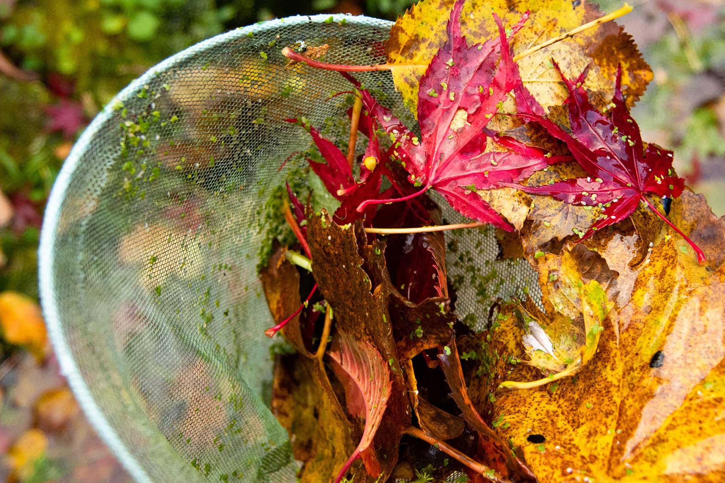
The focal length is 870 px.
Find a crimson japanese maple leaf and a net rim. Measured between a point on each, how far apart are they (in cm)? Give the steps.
Crimson japanese maple leaf: at (602, 156), depth ≈ 29.5 cm
Net rim: at (82, 385), depth ≈ 27.4 cm
Gap in the image plane ≈ 18.4 cm
Depth gap = 29.5 - 27.4 = 2.1 cm
Total distance = √(gap in the image plane² + depth gap²) = √(18.4² + 2.1²) = 18.5 cm
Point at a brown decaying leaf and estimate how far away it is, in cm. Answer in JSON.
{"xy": [672, 373], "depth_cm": 27.7}
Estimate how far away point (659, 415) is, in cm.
27.7
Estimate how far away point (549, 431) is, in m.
0.293
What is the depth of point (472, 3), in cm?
30.1
